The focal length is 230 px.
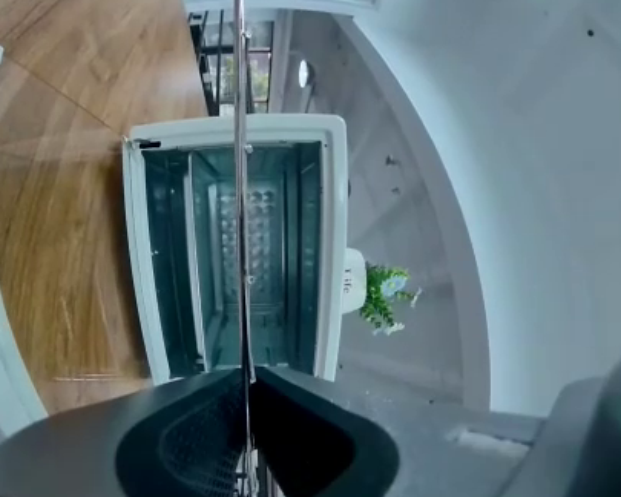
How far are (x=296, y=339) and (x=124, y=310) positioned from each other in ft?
0.858

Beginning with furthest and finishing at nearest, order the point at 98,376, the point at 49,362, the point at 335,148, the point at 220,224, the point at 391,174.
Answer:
1. the point at 391,174
2. the point at 220,224
3. the point at 335,148
4. the point at 98,376
5. the point at 49,362

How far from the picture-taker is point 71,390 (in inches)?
4.28

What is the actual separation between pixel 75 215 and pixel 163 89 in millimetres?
345

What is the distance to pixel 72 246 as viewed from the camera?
13.3 cm

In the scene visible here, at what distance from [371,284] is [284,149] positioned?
25.9 centimetres

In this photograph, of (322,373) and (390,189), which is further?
(390,189)

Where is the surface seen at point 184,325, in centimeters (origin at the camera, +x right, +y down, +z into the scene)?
(-18.7, 12.1, 30.7)

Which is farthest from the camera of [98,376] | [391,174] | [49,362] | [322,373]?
[391,174]

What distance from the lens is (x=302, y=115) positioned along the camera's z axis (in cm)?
24.4

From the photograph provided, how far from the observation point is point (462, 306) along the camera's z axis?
1385 millimetres

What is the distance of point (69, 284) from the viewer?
0.418ft

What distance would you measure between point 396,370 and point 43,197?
4719 mm

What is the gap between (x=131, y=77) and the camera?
0.213 m

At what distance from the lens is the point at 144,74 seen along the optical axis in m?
0.251

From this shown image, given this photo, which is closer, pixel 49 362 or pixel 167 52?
pixel 49 362

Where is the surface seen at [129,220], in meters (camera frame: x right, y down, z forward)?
(-0.190, -0.032, 0.196)

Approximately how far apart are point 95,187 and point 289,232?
1.169 feet

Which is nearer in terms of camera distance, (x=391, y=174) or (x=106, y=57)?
(x=106, y=57)

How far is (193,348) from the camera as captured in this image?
297 mm

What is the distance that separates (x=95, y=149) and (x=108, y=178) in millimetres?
37

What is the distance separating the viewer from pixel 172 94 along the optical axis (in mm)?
379

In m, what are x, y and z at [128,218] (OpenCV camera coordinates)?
(-0.188, -0.033, 0.192)
